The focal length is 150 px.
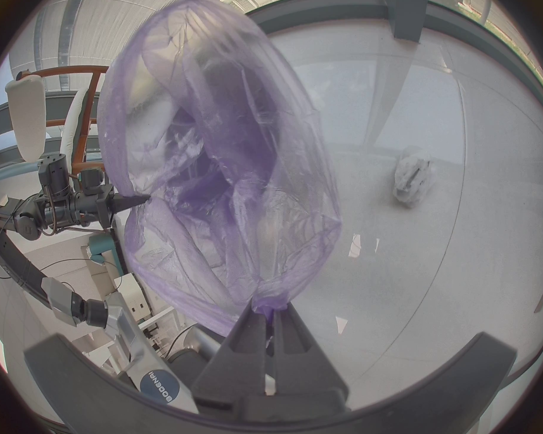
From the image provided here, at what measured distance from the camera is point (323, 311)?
1.223 feet

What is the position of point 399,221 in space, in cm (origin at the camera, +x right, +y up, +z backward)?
(26.9, -1.0, -26.4)

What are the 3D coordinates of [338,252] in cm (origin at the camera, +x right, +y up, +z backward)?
(15.8, -8.4, -33.9)

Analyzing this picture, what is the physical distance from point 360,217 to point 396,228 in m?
0.085

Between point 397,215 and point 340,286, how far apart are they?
0.215 meters

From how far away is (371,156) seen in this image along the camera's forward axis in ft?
0.880

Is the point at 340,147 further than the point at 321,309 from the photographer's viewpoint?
No

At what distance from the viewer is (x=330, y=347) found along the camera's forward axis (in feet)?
1.225

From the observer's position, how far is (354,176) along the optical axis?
0.294 metres

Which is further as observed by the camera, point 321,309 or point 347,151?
point 321,309

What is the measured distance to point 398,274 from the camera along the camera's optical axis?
0.899 ft

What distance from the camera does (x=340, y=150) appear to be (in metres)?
0.296

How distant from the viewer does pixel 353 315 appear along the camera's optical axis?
13.11 inches

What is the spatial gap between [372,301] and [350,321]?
0.089m

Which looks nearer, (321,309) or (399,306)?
(399,306)

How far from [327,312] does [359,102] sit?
0.522 meters

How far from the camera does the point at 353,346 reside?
13.41 inches

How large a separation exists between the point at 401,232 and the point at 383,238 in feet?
0.137

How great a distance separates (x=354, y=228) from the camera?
0.314 metres

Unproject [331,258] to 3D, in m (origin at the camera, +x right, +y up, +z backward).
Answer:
(0.145, -0.100, -0.350)

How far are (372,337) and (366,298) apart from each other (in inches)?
5.59
